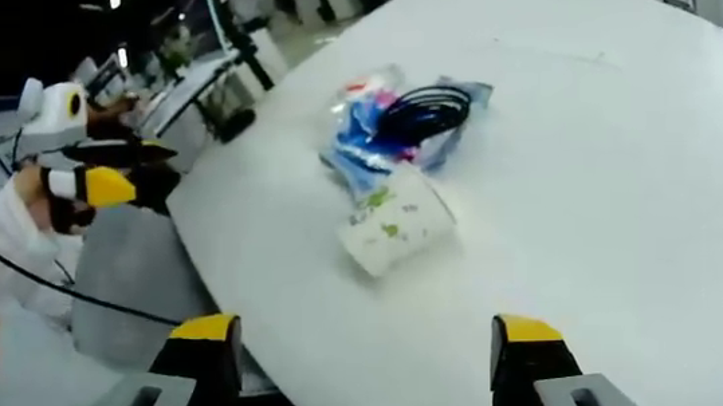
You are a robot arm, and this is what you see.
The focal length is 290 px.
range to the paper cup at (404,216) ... 210 mm.
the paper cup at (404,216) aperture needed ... 78 mm.
